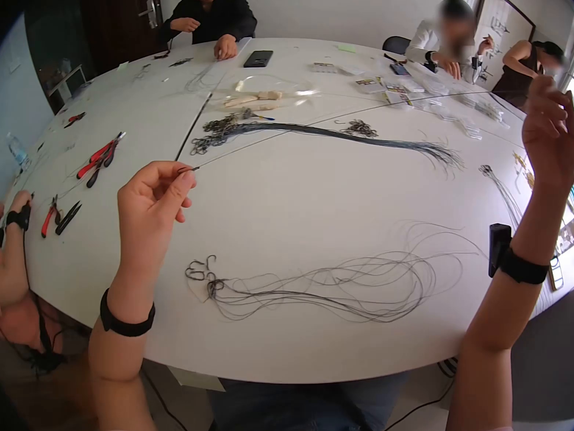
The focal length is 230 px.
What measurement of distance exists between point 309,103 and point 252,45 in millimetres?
562

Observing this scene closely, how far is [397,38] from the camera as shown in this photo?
1.077 metres

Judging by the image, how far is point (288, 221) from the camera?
30.3 centimetres

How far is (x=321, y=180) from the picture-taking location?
344mm

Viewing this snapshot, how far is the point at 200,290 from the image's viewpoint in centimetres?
26.5

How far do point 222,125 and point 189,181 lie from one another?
0.277 meters

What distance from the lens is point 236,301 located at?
261mm

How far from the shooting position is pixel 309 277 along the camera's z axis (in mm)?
276

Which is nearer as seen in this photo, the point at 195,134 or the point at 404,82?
the point at 195,134

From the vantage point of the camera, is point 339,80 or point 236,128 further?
point 339,80

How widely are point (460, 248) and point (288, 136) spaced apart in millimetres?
371

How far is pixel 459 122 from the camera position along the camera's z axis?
502 mm

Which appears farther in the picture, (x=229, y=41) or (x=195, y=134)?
(x=229, y=41)

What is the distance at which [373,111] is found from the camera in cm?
49.1

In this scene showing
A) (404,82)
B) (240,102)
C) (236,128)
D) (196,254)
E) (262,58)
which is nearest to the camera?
(196,254)

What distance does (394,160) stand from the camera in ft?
1.265

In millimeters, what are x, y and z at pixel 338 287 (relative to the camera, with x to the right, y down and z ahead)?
(64, 91, 269)

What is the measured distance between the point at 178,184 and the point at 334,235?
0.205 m

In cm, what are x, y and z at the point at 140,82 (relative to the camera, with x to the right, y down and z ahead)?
(-59.4, -52.4, 64.6)

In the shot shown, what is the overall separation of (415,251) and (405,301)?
8.0 cm

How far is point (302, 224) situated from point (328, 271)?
72 millimetres

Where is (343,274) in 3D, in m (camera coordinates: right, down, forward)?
(0.072, 0.076, 0.279)

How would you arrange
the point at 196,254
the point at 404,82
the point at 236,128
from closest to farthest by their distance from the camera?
the point at 196,254 → the point at 236,128 → the point at 404,82
